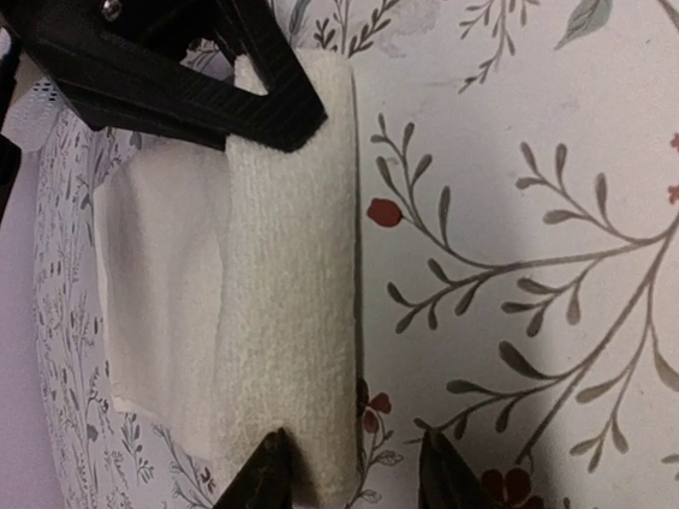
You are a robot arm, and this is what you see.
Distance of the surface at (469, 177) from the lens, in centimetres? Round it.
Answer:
10
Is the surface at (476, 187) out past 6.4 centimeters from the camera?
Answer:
Yes.
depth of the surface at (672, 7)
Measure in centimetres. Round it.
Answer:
6
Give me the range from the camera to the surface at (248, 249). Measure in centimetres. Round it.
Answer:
10
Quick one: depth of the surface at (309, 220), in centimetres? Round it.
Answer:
10
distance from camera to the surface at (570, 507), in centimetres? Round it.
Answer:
7
